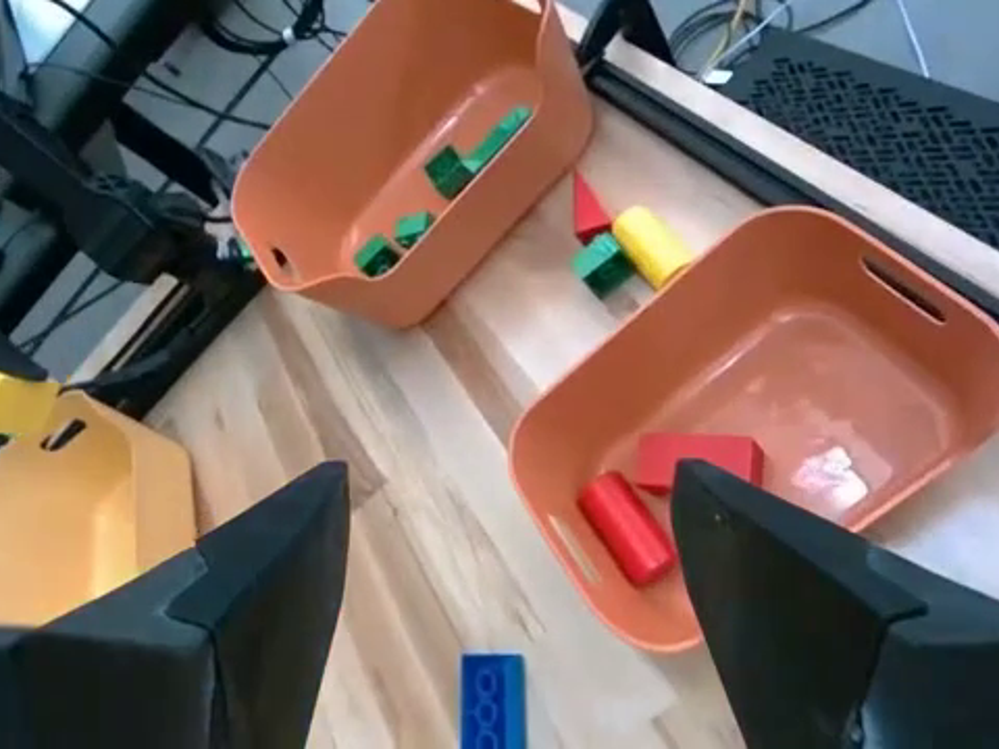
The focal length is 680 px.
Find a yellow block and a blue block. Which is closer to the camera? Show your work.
Yellow block: pixel (5, 402), depth ≈ 33.1 cm
Blue block: pixel (490, 673), depth ≈ 39.2 cm
Compare the depths: 33.1 < 39.2
Closer to the camera: yellow block
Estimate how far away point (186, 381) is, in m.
0.72
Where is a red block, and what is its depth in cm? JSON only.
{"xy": [731, 450], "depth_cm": 35.0}
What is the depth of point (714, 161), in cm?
43.5
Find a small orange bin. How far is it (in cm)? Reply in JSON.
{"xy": [804, 346], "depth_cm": 37.3}
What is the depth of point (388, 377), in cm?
55.5
